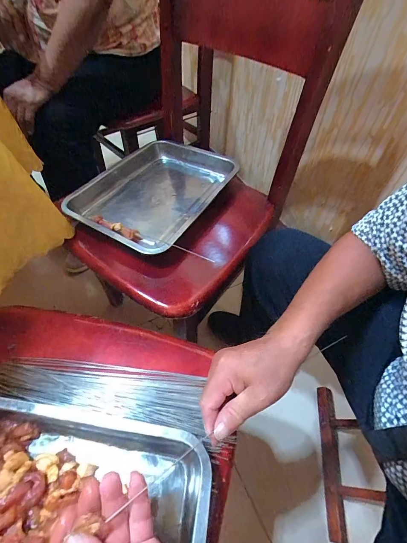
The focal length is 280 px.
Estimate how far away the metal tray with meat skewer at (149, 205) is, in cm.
62.1
